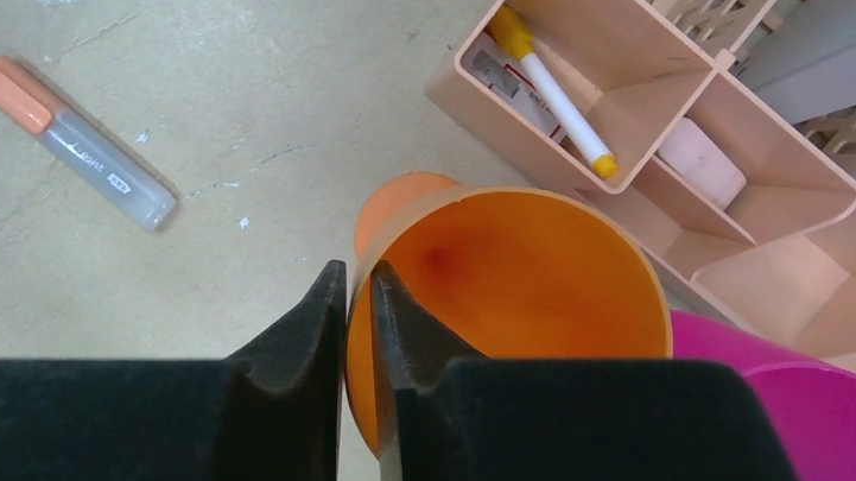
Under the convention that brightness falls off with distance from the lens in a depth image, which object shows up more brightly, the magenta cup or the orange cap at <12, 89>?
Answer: The magenta cup
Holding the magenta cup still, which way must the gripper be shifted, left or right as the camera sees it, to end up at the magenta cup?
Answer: Right
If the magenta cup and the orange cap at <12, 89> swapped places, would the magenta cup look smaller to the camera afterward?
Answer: Yes
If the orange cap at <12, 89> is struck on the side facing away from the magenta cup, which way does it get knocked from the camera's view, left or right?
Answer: Right
